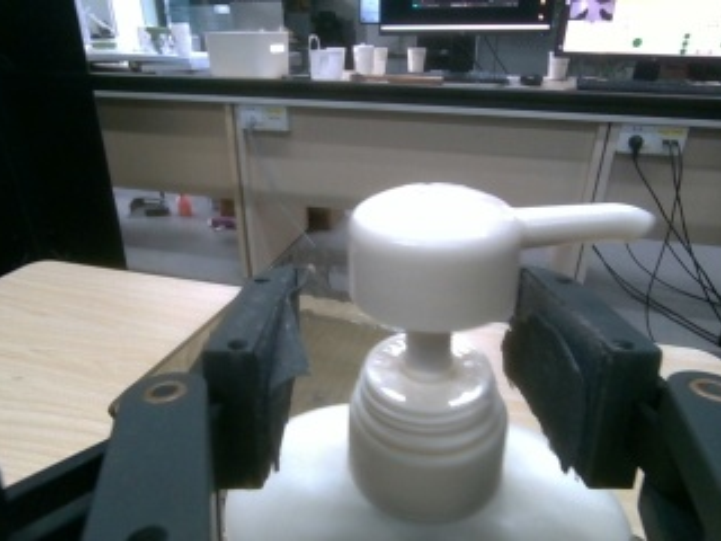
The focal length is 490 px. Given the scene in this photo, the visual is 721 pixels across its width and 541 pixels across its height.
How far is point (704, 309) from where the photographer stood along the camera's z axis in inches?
59.55

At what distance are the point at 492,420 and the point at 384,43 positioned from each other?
6.913ft

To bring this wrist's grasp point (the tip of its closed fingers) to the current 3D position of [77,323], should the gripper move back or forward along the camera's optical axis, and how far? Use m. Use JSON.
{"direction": "forward", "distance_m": 0.393}

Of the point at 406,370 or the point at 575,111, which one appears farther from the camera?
the point at 575,111

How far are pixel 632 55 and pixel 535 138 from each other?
491 millimetres

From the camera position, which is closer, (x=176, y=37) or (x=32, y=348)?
(x=32, y=348)

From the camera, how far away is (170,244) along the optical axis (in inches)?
89.64

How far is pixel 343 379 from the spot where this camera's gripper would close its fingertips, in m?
0.328

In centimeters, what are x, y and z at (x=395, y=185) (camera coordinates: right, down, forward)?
(11.5, -27.8, 161.4)

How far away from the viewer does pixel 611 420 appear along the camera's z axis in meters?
0.072

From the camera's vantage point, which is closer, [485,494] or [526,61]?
[485,494]

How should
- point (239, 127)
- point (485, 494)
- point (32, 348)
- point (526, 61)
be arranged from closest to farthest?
point (485, 494) < point (32, 348) < point (239, 127) < point (526, 61)

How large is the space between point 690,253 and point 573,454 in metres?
1.657

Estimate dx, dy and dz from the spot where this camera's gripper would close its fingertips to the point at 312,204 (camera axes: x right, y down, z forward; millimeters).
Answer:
(-184, -247, 1663)

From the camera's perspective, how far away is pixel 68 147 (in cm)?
131.8

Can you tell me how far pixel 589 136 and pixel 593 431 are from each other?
5.012ft

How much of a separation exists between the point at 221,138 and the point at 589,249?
1279 mm

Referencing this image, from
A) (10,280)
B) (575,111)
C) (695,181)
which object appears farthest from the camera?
(695,181)

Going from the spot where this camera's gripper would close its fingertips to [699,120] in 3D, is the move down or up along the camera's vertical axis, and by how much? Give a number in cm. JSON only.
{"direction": "up", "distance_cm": 30.3}

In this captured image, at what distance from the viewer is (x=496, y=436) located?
3.48 inches

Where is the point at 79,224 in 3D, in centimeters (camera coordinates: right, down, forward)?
(-82.1, -13.5, 142.9)

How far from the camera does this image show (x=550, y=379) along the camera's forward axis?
0.085m

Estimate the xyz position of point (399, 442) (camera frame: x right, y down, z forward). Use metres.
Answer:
(0.007, 0.030, 0.085)

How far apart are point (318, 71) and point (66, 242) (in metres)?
0.979

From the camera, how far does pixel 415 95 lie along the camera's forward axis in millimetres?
1104

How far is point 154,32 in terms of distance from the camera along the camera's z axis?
183.3cm

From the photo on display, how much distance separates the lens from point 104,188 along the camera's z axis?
1.365m
